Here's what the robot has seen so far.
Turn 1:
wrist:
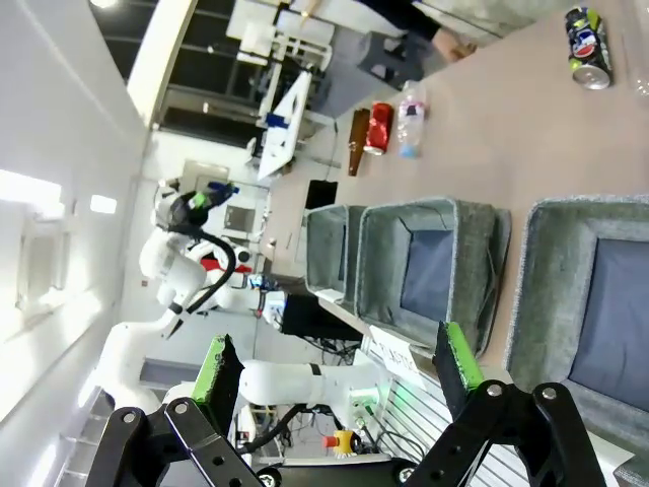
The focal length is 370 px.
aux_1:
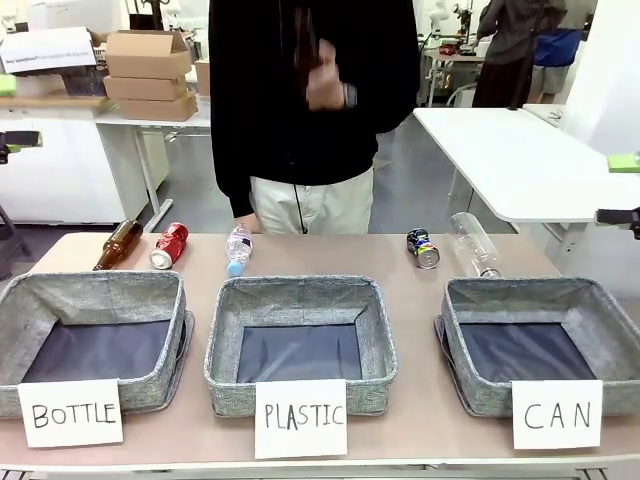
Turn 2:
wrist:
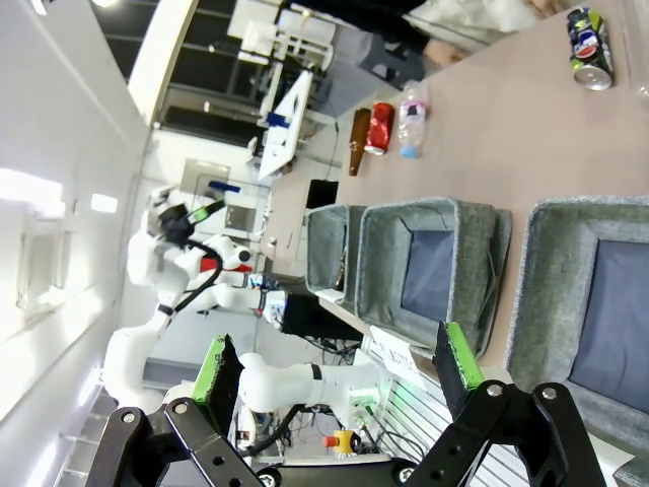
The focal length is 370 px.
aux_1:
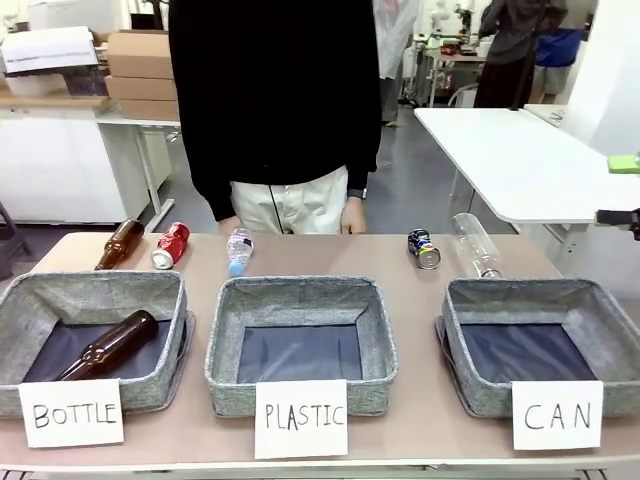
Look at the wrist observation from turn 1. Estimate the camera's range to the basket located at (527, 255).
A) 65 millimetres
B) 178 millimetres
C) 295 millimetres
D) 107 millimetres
C)
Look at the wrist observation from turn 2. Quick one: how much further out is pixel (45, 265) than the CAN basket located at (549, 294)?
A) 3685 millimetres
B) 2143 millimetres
B)
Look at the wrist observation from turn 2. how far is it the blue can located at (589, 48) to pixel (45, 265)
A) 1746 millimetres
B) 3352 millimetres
B)
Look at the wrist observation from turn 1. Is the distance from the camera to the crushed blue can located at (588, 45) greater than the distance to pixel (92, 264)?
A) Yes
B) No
B)
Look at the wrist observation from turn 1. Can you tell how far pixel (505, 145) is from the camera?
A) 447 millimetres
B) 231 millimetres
A)
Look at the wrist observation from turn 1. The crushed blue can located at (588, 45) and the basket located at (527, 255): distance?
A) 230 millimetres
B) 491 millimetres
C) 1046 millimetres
A)
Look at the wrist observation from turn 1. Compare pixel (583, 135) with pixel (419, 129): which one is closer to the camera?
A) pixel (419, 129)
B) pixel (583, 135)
B)
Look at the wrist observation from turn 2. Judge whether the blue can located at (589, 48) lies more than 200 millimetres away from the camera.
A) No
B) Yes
B)
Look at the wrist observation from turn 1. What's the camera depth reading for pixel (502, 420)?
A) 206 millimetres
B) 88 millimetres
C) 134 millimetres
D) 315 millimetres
B)
